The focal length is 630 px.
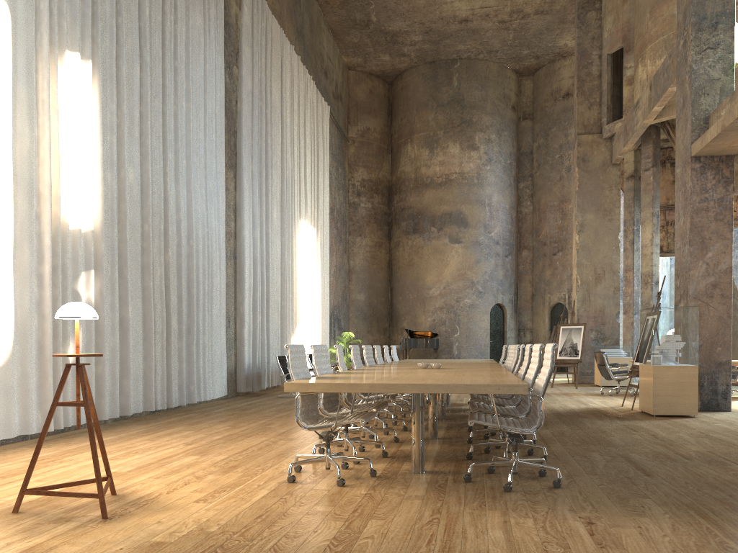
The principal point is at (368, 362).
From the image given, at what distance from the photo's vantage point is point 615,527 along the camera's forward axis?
11.4 feet

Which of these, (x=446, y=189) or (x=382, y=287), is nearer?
(x=446, y=189)

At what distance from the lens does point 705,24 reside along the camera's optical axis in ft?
31.1

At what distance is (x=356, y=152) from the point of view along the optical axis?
79.8 ft

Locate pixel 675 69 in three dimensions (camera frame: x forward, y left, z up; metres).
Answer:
(11.15, -5.40, 5.16)

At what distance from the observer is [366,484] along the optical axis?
4606 mm

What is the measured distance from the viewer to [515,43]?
22087 mm

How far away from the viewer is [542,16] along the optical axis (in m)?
20.3

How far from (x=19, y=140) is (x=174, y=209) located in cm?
334

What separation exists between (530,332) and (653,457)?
19.8m

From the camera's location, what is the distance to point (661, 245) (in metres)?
18.3

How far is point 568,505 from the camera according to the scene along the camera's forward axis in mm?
3965

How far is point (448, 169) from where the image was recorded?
23390 millimetres

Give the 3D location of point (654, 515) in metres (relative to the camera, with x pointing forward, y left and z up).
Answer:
(3.74, -1.69, -0.91)

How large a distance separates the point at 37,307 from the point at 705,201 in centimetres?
925

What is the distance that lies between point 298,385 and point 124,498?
1.37 m

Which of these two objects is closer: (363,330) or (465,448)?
(465,448)

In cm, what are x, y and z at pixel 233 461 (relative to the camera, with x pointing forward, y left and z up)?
(555, 119, -87)

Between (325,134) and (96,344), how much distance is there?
547 inches

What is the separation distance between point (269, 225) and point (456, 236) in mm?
10786

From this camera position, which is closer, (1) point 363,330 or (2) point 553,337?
(2) point 553,337

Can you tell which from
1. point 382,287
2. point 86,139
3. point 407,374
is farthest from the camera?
point 382,287

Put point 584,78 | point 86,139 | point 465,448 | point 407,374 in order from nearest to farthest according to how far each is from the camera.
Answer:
point 407,374
point 465,448
point 86,139
point 584,78
